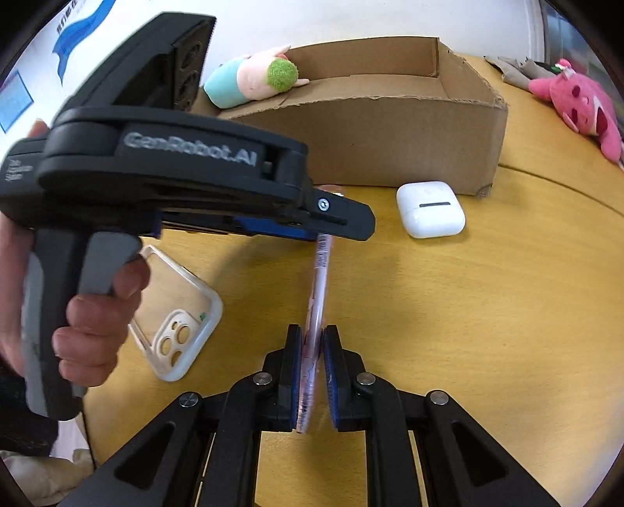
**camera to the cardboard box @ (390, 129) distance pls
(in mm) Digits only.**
121

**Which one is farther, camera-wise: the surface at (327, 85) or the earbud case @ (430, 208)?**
surface at (327, 85)

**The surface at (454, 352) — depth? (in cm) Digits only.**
10.8

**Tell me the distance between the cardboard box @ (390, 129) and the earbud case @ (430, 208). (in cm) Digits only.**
5.5

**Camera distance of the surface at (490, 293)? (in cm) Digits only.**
11.7

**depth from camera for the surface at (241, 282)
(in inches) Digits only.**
6.7

